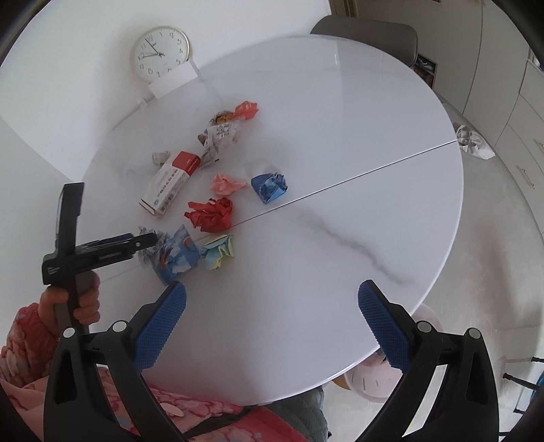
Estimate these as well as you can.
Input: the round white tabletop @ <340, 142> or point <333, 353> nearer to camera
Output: Going with point <333, 353>.
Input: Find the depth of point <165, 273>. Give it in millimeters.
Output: It's about 261 millimeters away.
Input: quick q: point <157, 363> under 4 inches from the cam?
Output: no
